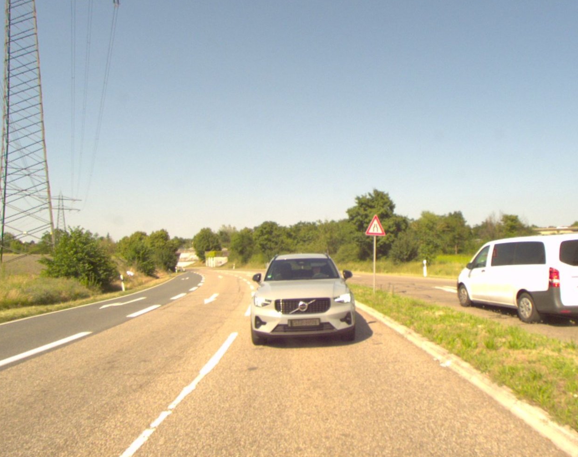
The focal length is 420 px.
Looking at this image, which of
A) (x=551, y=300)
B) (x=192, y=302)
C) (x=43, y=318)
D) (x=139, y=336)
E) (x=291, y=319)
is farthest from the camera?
(x=192, y=302)

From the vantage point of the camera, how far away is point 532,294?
8.07m

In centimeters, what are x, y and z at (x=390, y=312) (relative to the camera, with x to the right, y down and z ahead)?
(266, 217, 1065)

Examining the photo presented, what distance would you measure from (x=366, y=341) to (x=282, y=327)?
7.07 feet

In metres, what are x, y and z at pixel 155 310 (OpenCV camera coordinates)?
(-4.55, 2.91, 15.12)

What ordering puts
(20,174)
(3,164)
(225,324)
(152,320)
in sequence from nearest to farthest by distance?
(225,324)
(152,320)
(3,164)
(20,174)

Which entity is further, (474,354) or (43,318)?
(43,318)

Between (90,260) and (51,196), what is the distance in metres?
36.8

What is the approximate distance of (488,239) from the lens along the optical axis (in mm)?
64491

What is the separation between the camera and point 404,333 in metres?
8.12

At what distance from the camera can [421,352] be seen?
21.9 feet

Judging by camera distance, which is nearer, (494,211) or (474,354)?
(474,354)

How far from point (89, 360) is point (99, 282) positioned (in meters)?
22.0

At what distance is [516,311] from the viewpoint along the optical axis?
8.78m

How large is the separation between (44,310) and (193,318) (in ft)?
26.5

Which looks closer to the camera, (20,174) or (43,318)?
(43,318)

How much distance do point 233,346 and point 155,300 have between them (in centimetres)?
1248

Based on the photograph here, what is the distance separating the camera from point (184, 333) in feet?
33.1

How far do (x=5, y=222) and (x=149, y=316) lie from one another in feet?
187

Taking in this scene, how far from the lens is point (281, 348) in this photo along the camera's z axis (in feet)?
25.8

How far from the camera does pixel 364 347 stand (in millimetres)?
7533

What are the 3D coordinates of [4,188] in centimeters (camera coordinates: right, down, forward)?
(-3688, -506, 6023)

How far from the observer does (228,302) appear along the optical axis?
55.5ft
